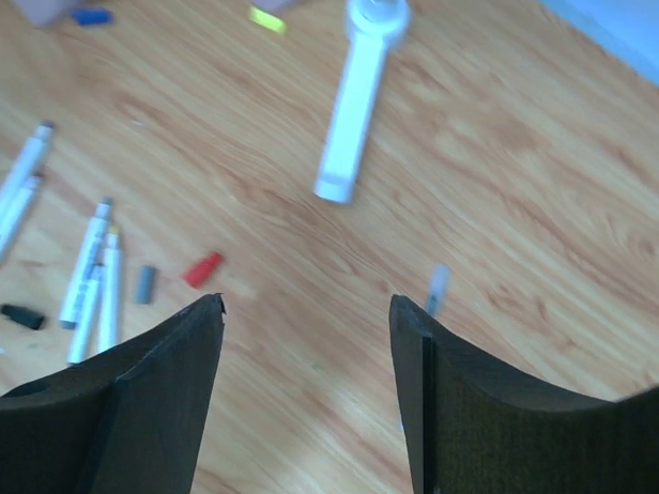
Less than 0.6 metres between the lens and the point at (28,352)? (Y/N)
Y
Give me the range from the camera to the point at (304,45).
0.434 metres
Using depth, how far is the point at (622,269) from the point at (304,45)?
0.361 metres
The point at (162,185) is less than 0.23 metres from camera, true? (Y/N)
N
